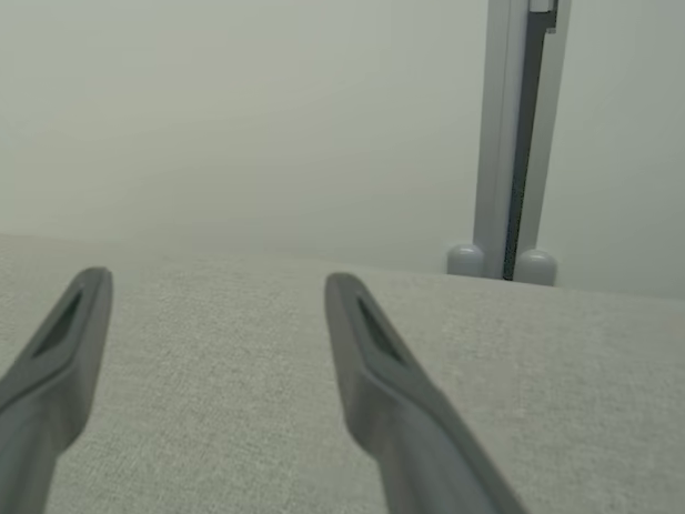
Camera-to-spot at pixel (612, 57) range? Answer in a sentence.
The estimated depth of the spot at pixel (612, 57) from the camera is 539 millimeters.

What depth would a depth sensor at the camera report for the spot at pixel (580, 228)? Answer in a sentence.
The range from the camera to the spot at pixel (580, 228) is 621 millimeters.

How much distance separates the camera from the spot at pixel (106, 470)? Answer in a sentence.
The spot at pixel (106, 470) sits 218 millimeters from the camera.

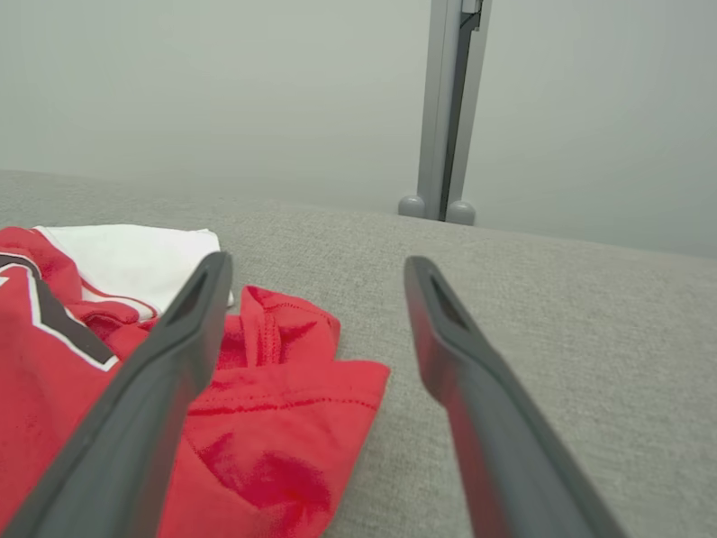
Camera-to-spot at pixel (549, 186) range? Answer in a sentence.
The estimated depth of the spot at pixel (549, 186) from the camera is 594 millimeters.

What depth would a depth sensor at the camera report for the spot at pixel (239, 68)? Answer in a sentence.
The range from the camera to the spot at pixel (239, 68) is 613 millimeters.

How much distance separates the camera from the spot at pixel (380, 385)? Answer in a sentence.
The spot at pixel (380, 385) sits 163 millimeters from the camera.

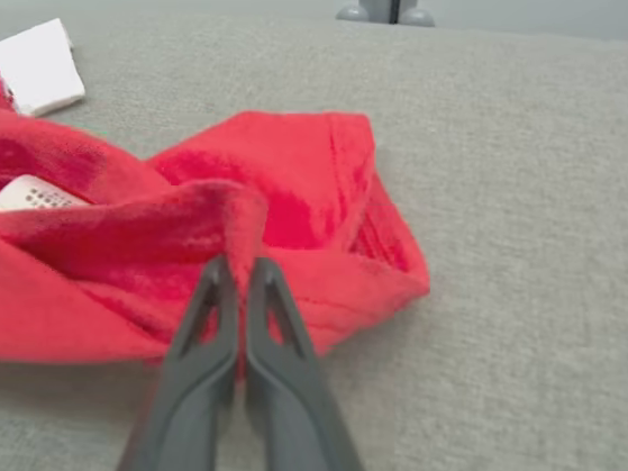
Camera-to-spot at pixel (1, 192) range? Answer in a sentence.
The estimated depth of the spot at pixel (1, 192) from the camera is 170 millimeters.

What depth would a depth sensor at the camera report for the spot at pixel (506, 324)? Answer in a sentence.
The range from the camera to the spot at pixel (506, 324) is 184 millimeters.

How much distance separates the camera from the spot at pixel (608, 183)? Answer in a sentence.
The spot at pixel (608, 183) sits 233 millimeters from the camera.

